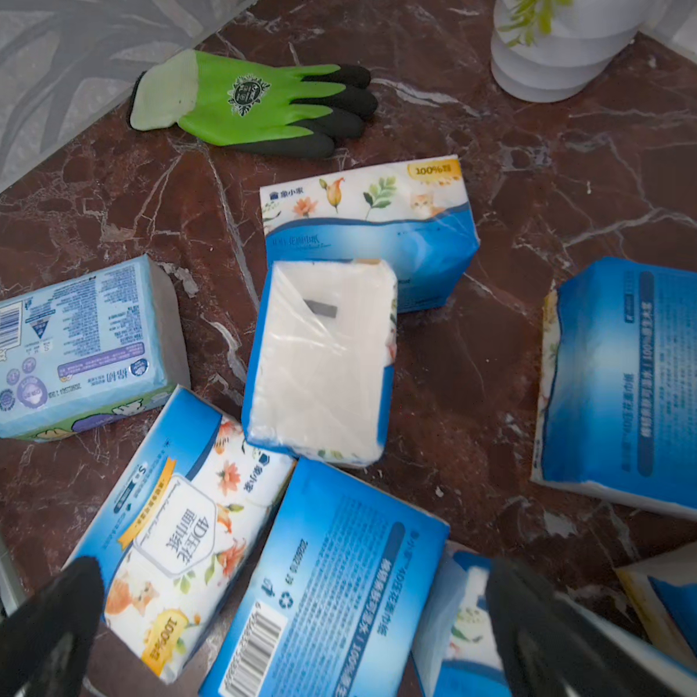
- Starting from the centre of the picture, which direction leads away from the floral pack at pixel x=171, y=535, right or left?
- right
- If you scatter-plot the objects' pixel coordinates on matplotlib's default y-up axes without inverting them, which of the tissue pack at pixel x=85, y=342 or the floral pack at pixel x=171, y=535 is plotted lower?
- the tissue pack
